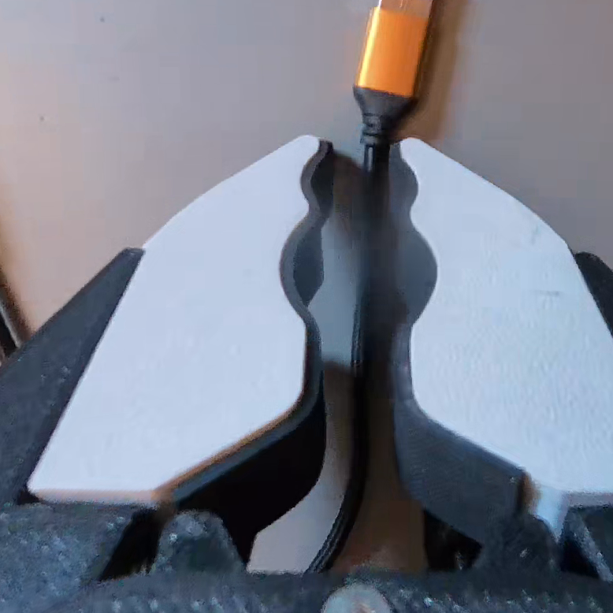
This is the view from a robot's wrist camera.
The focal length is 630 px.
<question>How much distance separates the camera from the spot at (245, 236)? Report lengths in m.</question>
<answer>0.098 meters from the camera.</answer>
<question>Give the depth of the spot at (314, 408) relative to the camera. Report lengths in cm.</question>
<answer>I'd say 7.6 centimeters.</answer>
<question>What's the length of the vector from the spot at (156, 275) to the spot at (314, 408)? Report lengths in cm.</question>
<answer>Looks like 3.2 centimeters.</answer>
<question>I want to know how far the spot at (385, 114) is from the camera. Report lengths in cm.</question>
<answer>Approximately 13.6 centimeters.</answer>
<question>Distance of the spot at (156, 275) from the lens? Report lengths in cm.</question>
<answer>9.3 centimeters.</answer>
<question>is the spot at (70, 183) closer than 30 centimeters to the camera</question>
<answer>Yes</answer>
